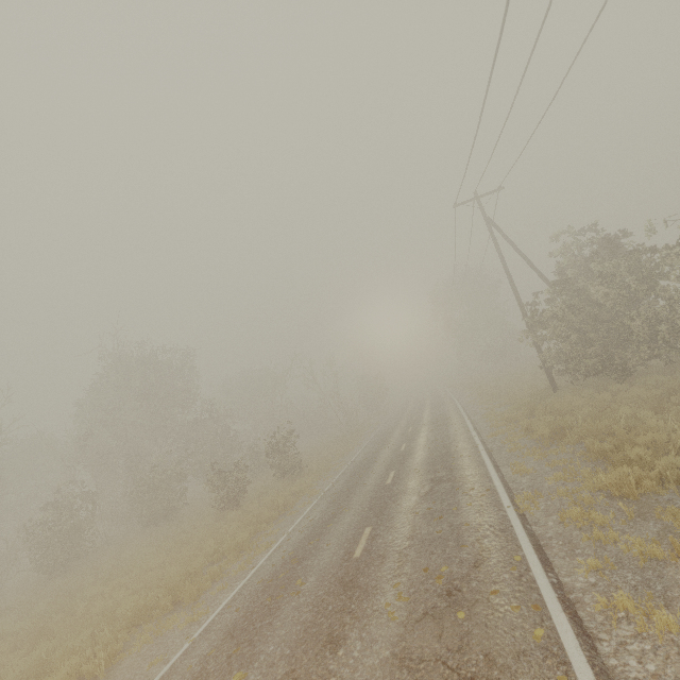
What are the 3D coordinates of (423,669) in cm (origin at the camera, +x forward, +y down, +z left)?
(436, 423, -107)

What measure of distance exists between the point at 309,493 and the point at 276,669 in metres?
11.8

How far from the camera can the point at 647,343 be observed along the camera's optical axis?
1393 cm

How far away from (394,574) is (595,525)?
3.86m

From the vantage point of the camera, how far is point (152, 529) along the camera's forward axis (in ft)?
73.6

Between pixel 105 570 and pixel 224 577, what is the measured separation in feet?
31.6

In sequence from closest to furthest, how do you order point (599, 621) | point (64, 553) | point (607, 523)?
point (599, 621)
point (607, 523)
point (64, 553)

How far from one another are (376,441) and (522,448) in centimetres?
1303

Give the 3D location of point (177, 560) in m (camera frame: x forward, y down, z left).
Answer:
(13.67, 8.87, 6.52)

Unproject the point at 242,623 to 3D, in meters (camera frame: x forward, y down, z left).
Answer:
(7.13, 5.94, 2.04)

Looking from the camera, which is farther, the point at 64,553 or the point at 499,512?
the point at 64,553

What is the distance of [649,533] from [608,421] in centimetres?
571

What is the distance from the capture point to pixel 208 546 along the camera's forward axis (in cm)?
1333

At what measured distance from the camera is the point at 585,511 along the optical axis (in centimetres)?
684

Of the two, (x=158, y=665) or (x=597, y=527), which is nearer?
(x=597, y=527)

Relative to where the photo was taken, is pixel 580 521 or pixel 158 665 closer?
pixel 580 521

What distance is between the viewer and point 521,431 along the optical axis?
45.3 feet

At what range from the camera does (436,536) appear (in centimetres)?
761

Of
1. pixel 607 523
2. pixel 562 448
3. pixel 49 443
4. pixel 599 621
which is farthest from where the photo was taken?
pixel 49 443

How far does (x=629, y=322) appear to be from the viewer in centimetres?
1329

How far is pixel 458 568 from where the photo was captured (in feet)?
20.2
